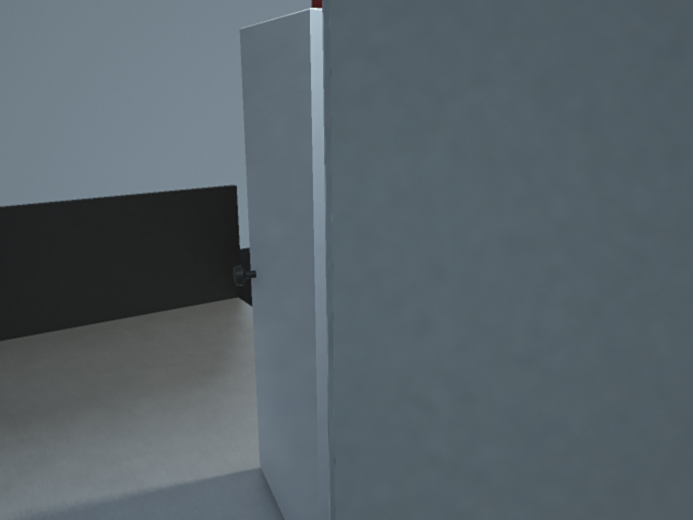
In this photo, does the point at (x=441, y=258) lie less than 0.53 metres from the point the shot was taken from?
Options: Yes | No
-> Yes
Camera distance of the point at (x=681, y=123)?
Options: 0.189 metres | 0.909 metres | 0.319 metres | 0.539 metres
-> 0.319 metres
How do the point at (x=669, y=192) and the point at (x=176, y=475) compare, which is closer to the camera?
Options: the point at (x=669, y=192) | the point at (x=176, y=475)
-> the point at (x=669, y=192)
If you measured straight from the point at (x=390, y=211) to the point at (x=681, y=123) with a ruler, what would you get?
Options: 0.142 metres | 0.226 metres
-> 0.142 metres
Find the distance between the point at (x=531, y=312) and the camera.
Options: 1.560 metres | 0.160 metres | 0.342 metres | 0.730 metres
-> 0.342 metres
